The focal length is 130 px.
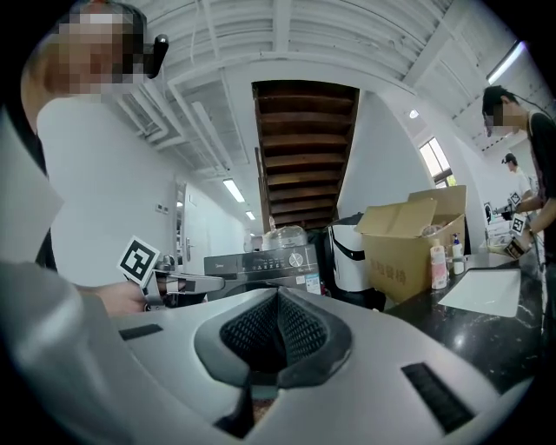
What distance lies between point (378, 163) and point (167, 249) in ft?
9.096

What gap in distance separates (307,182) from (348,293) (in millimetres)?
1635

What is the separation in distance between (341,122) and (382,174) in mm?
818

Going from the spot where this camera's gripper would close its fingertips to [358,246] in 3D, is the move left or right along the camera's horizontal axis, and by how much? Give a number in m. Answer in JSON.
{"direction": "right", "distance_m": 0.806}

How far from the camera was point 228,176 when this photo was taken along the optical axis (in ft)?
7.825

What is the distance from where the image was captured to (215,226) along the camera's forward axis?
2.851m

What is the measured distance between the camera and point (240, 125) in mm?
1390

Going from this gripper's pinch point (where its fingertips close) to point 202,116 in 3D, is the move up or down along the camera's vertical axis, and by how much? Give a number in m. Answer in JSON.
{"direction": "up", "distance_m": 1.211}

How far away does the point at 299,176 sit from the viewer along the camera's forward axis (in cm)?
186.1

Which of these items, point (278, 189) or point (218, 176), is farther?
point (218, 176)

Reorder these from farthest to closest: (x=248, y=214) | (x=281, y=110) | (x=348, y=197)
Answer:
(x=248, y=214), (x=348, y=197), (x=281, y=110)

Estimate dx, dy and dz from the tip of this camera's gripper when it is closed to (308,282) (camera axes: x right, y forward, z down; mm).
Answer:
(143, 457, 217)

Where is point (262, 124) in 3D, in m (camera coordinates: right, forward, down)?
(-0.188, 1.305, -1.147)

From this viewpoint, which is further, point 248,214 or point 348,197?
point 248,214

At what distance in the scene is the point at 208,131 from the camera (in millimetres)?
1297

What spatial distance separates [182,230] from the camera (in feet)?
5.251

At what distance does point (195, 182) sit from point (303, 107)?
7.077ft

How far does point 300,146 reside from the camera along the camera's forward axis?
5.113ft

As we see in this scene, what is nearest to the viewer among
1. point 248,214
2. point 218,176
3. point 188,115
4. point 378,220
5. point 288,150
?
point 378,220

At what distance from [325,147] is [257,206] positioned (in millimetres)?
3004

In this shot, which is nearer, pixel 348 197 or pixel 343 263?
pixel 343 263

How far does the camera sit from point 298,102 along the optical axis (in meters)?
1.172

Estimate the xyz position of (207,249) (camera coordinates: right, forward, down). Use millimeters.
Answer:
(-1353, 2278, 474)

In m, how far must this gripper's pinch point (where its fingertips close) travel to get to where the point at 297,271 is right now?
0.506

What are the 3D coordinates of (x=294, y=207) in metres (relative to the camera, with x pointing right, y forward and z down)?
(0.260, 2.249, -0.286)

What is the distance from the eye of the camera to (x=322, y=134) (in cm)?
150.9

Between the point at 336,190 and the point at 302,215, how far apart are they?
76.9 cm
